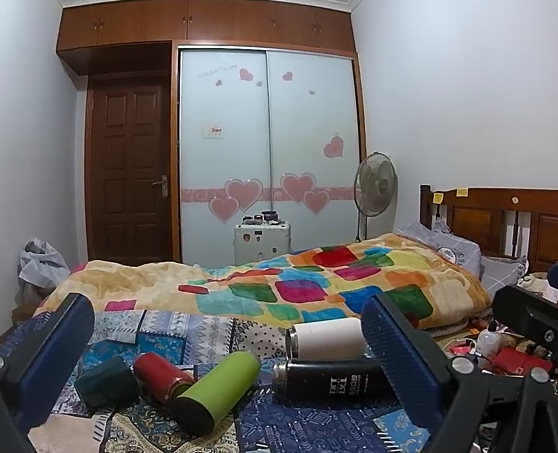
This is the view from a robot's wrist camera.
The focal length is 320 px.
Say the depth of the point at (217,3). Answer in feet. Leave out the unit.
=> 6.9
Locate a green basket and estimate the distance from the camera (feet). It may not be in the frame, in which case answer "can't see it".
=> can't see it
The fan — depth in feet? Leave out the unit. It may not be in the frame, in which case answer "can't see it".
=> 6.7
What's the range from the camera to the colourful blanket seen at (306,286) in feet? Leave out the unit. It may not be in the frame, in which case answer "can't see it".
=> 3.6
